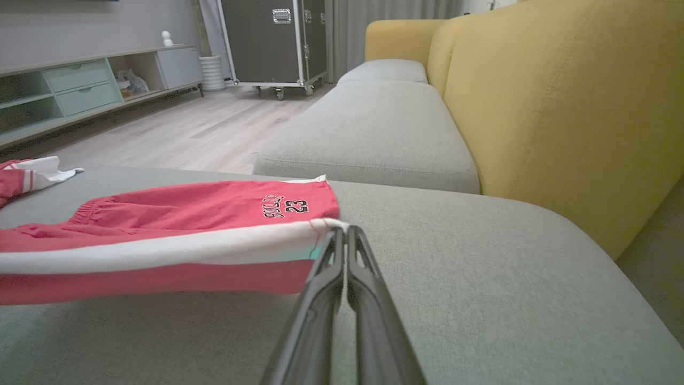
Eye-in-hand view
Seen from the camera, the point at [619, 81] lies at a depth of 37.8 cm.
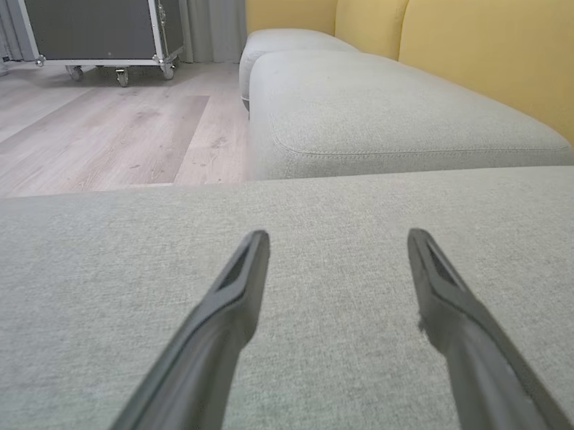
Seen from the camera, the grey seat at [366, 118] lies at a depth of 56.8 cm.
